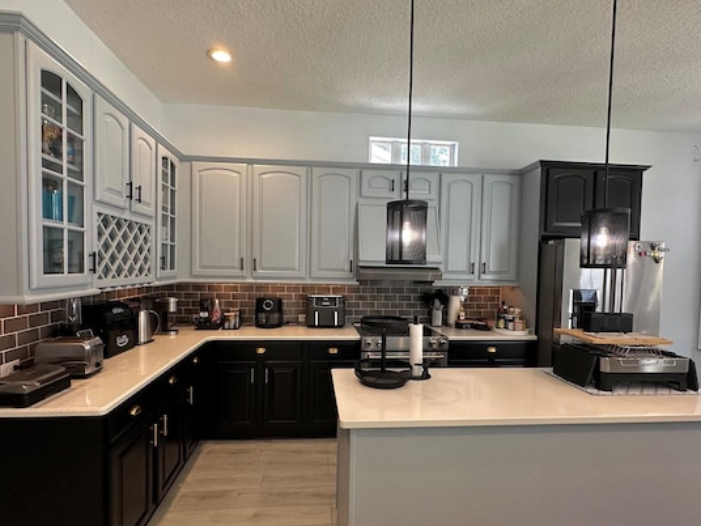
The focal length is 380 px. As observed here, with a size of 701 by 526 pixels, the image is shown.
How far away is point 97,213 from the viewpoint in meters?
2.02

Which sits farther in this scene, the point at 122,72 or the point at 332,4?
the point at 122,72

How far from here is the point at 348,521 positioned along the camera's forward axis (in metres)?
1.49

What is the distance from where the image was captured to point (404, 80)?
309 cm

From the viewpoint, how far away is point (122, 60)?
2.88 meters

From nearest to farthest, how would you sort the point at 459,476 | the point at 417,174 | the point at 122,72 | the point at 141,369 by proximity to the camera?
the point at 459,476 → the point at 141,369 → the point at 122,72 → the point at 417,174

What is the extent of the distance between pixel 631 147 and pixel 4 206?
520 centimetres

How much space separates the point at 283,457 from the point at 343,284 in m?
1.61

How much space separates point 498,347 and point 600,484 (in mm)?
1824

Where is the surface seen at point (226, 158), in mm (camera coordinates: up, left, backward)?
(926, 1111, -3461)

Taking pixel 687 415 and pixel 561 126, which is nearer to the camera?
pixel 687 415

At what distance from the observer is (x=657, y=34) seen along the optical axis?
244 centimetres

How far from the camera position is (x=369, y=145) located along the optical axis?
388cm

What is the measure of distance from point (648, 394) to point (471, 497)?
41.0 inches

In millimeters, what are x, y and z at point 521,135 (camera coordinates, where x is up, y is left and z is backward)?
(1316, -1775, -4041)

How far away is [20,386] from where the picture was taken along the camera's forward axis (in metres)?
1.55

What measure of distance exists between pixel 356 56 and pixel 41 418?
109 inches

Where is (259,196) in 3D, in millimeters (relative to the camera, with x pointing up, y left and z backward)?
(594, 830, -3501)

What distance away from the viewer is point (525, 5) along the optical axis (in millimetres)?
2199

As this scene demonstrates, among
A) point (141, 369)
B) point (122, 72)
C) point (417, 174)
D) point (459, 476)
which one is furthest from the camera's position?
point (417, 174)

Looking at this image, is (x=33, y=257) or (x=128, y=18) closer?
(x=33, y=257)

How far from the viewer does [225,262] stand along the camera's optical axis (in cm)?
349

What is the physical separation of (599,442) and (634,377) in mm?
449
